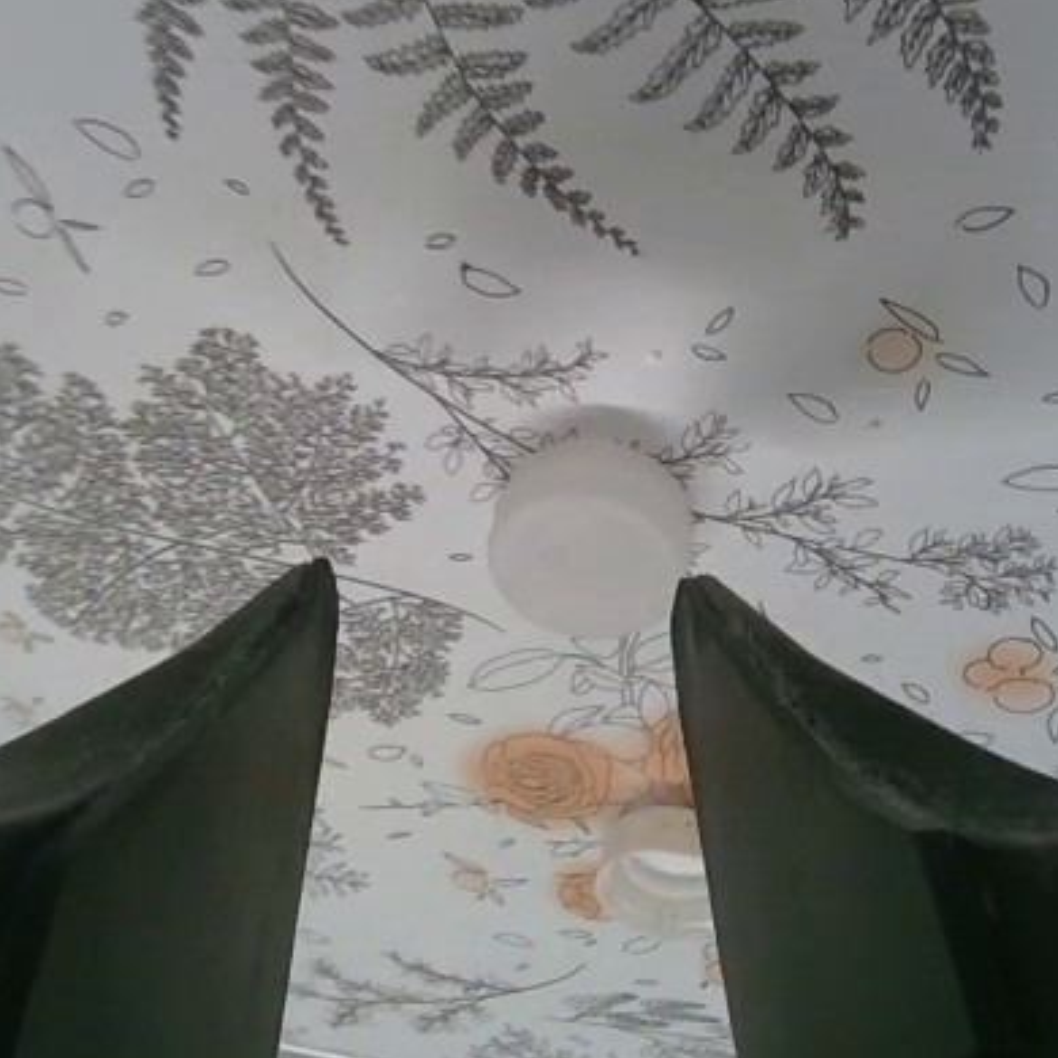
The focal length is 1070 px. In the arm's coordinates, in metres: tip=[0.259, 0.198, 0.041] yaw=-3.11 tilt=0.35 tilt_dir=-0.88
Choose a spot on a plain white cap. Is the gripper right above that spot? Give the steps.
Plain white cap: pixel (587, 533)
Spot straight below the gripper: (531, 509)
Gap right in the picture ≈ 0.009 m
Gap up in the picture ≈ -0.002 m
Picture right, in the arm's axes = (cos(yaw), sin(yaw)) = (cos(-3.11), sin(-3.11)) = (-1.000, -0.032)
Picture up, in the arm's axes = (-sin(yaw), cos(yaw)) = (0.032, -1.000)
Move = gap right × picture right + gap up × picture up = 0.009 × (-1.000, -0.032) + (-0.002) × (0.032, -1.000) = (-0.009, 0.002) m
Goal = tip + move = (0.259, 0.198) + (-0.009, 0.002) = (0.250, 0.200) m
Length of the move = √((-0.009)² + 0.002²) = 0.009 m
Lined up (within 0.02 m)? 0.009 < 0.02, so yes
